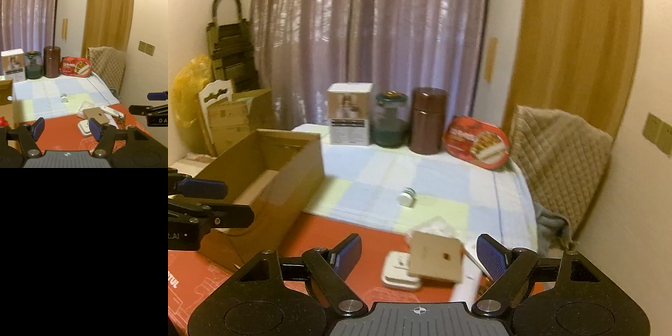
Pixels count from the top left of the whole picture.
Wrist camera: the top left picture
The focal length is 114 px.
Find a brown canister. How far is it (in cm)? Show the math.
Location: (52, 62)
Opposite edges: (51, 78), (52, 45)
Size in pixels = √((52 − 51)² + (78 − 45)²) = 33 px
Physical size ≈ 21.1 cm
Distance = focal length × physical size / size in pixels = 114 × 21.1 / 33 = 72.9 cm
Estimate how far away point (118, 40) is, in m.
0.88
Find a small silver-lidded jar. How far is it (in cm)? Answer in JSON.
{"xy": [64, 98], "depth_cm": 53.5}
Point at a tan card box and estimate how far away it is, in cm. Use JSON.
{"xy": [97, 115], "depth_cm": 44.0}
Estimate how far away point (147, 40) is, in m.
0.73
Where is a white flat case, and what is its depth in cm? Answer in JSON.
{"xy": [84, 129], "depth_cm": 38.6}
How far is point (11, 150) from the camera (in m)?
0.06
